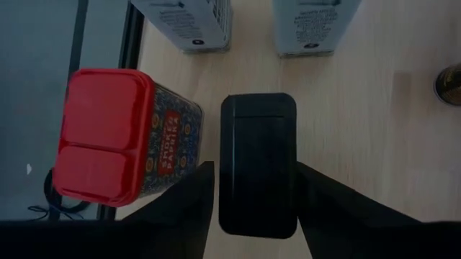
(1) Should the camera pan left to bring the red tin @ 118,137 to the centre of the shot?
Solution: yes
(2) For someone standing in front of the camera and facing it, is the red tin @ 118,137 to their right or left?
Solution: right
